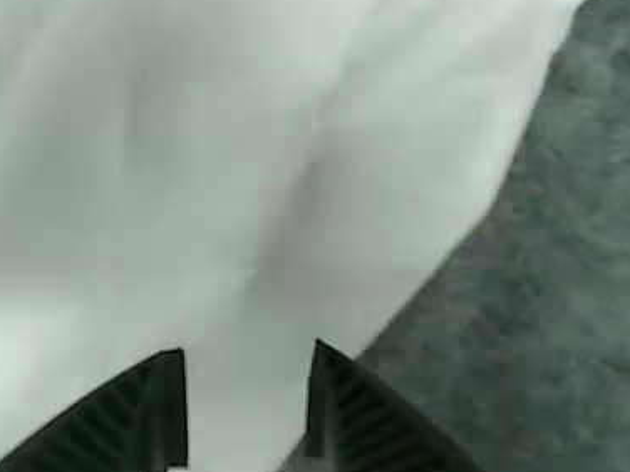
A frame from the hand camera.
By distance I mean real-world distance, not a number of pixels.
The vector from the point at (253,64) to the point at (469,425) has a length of 7.8cm.
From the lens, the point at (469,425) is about 14.7cm away.
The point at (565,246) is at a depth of 13.7cm.
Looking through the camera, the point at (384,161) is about 13.2cm away.
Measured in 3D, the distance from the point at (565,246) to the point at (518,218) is 1.0cm.
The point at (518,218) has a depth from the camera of 13.6cm.
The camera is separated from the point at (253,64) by 12.9cm.
